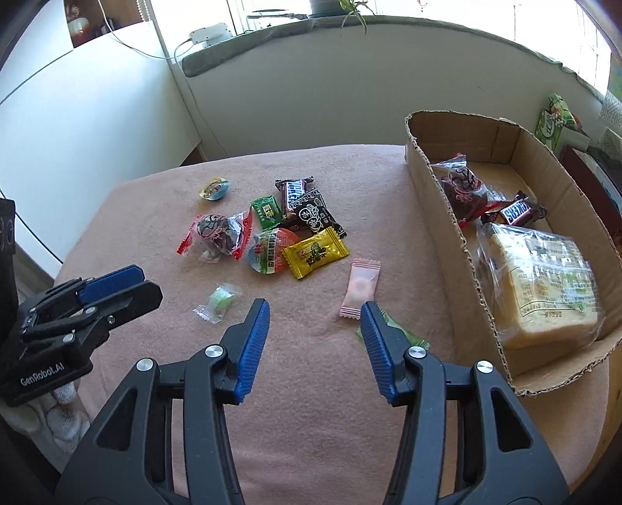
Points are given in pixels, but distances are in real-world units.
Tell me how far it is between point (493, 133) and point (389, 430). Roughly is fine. 12 in.
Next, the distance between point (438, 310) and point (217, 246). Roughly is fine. 7 in.
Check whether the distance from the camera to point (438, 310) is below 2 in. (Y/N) N.
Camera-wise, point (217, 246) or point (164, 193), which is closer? Point (217, 246).
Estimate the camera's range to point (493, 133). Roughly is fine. 8 in.
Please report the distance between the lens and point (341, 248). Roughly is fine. 8 in.
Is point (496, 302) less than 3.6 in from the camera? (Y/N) N.
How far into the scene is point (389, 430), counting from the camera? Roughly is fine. 4 in.
